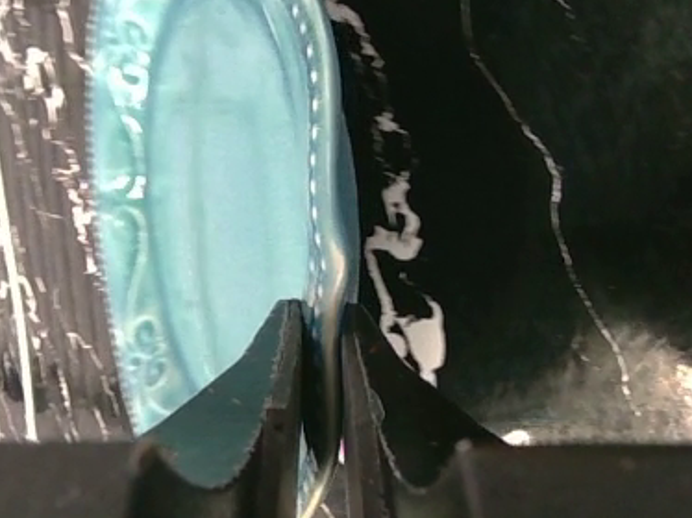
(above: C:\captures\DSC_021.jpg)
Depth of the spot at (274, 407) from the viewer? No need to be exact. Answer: around 4 in
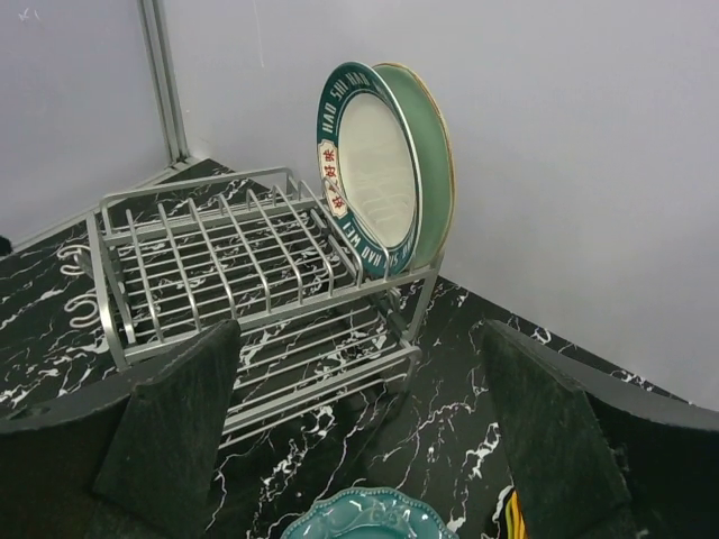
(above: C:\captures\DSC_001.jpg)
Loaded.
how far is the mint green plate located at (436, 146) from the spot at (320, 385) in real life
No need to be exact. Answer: around 11 in
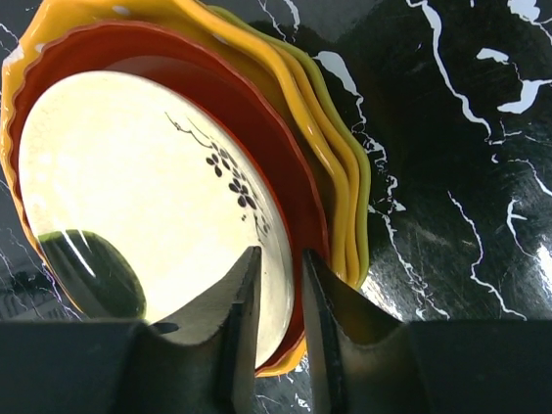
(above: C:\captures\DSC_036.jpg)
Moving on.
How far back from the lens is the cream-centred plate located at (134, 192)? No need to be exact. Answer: around 8 in
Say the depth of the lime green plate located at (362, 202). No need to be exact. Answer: around 6 in
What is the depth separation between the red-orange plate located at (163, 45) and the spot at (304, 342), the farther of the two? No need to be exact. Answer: around 1 in
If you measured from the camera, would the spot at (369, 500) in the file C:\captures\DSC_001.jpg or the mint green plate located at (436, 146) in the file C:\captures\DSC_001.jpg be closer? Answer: the mint green plate located at (436, 146) in the file C:\captures\DSC_001.jpg
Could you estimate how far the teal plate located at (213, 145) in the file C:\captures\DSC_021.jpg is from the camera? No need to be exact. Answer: around 9 in
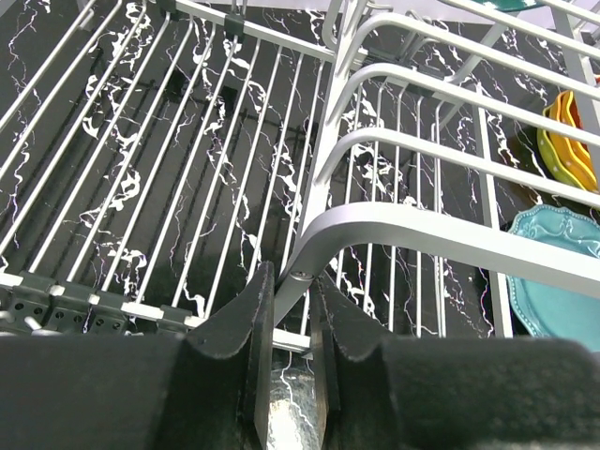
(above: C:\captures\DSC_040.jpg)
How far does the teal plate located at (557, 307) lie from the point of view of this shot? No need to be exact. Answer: around 15 in
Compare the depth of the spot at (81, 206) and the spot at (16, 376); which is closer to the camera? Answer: the spot at (16, 376)
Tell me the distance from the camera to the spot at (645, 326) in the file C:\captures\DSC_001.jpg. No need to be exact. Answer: around 23 in
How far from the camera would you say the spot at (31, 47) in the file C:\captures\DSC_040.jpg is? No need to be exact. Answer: around 14 in
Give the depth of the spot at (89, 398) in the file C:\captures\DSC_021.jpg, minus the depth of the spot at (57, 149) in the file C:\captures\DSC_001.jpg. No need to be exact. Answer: -14 in
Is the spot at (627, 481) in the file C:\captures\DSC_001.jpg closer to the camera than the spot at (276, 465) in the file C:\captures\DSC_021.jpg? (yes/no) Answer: yes
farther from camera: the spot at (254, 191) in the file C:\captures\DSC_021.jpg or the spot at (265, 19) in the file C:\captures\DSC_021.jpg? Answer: the spot at (254, 191) in the file C:\captures\DSC_021.jpg
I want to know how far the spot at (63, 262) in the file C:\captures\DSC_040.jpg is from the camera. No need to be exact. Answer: around 11 in
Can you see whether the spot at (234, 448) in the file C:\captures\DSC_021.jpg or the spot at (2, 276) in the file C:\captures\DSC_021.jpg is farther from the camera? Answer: the spot at (2, 276) in the file C:\captures\DSC_021.jpg
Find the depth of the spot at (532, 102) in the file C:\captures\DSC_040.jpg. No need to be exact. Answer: around 22 in
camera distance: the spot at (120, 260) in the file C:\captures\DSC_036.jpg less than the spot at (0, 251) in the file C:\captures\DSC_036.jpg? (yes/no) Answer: yes
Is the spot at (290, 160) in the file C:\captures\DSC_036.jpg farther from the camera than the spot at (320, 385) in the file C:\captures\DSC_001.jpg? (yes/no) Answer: no
